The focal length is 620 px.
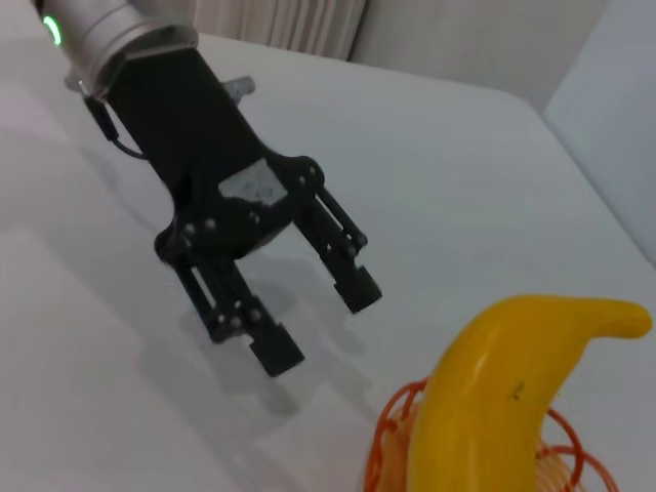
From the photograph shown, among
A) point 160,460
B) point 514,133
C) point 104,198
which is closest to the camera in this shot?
point 160,460

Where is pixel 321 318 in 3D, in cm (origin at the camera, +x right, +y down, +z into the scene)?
(-0.8, 4.3, 37.8)

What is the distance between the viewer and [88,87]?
28.9 centimetres

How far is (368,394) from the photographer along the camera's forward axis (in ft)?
1.138

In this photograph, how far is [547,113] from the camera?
2.298 ft

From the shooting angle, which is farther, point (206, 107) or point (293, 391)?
point (293, 391)

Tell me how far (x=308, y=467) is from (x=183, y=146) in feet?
0.539

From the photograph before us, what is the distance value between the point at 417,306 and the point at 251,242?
0.175m

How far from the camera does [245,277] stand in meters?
0.384

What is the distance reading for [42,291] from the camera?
1.094ft

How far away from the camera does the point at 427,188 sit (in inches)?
20.41

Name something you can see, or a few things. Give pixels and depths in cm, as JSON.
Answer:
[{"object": "basket", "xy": [392, 460], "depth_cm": 30.6}]

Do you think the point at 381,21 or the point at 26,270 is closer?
the point at 26,270

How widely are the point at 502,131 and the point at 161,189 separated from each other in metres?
0.370

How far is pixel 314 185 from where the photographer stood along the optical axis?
0.298 metres

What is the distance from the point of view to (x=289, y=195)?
11.27 inches

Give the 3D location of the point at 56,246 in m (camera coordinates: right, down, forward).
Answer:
(-0.159, 0.000, 0.359)

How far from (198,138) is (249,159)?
0.079 ft
